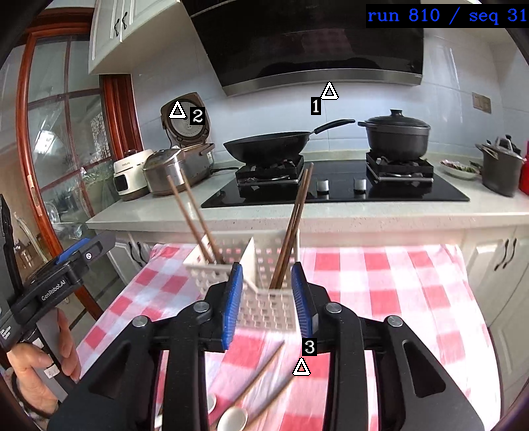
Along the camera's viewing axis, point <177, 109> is 85.8 centimeters out.
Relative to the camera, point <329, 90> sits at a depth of 77.2 centimeters.
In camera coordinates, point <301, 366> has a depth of 23.1 centimeters.
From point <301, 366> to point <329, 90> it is 99.5 centimeters.
